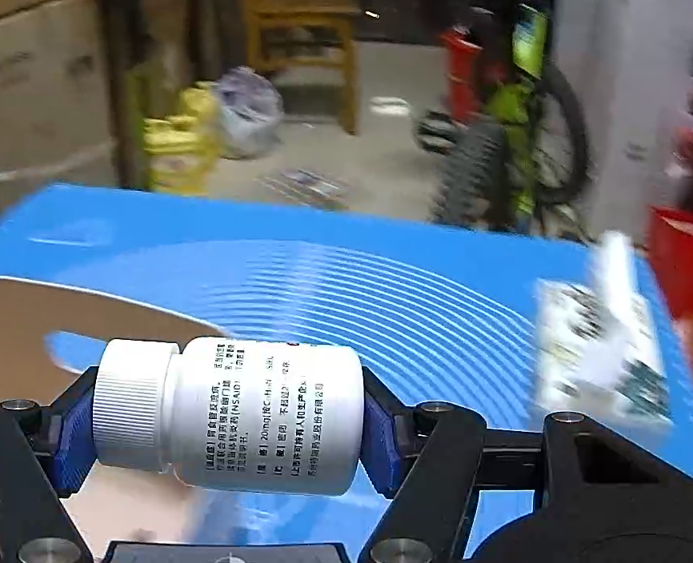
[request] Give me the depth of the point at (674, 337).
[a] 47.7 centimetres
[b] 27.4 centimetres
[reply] [a] 47.7 centimetres
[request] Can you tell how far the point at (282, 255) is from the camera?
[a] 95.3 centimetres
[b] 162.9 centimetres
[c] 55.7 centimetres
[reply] [c] 55.7 centimetres
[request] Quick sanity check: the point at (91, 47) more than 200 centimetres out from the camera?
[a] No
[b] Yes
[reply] [a] No
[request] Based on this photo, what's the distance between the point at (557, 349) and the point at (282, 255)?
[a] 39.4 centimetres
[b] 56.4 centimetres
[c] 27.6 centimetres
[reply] [c] 27.6 centimetres
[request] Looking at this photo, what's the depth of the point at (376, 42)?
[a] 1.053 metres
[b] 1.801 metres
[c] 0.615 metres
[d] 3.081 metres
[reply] [d] 3.081 metres
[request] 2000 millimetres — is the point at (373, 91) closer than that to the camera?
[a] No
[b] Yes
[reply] [a] No
